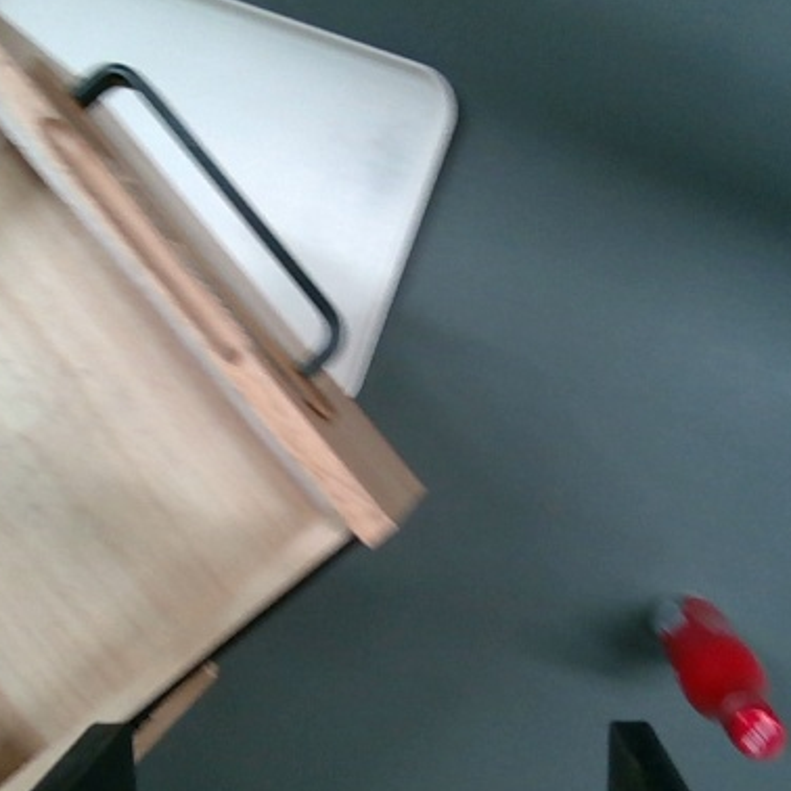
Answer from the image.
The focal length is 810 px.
**I need to line up with the handle at [114, 74]. How far sideways?**
left: 12.4 cm

**What is the lateral distance, with direction, from the gripper tips to the red bottle at [722, 679]?**
right: 19.1 cm

**Report the distance the red bottle at [722, 679] lies ahead of the fingertips along the gripper's heading.**
30.9 cm

**Along the approach vector, what's the offset from the TCP to the handle at [114, 74]?**
22.4 cm

**Where does the handle at [114, 74] lie vertically with respect to the gripper's line of approach, according to the wrist camera?**
up: 19.7 cm

